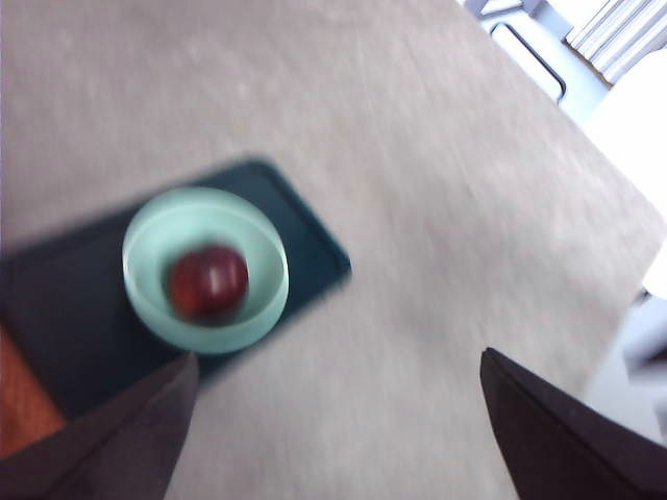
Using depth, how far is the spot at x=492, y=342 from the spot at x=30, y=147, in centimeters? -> 47.7 centimeters.
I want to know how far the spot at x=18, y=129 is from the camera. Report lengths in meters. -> 0.407 meters.
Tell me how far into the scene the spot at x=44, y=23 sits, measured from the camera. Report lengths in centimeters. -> 47.3 centimeters.
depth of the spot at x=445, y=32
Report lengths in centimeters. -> 80.8 centimeters.
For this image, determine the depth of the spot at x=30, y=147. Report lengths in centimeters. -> 40.4 centimeters.
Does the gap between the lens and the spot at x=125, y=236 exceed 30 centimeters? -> Yes.
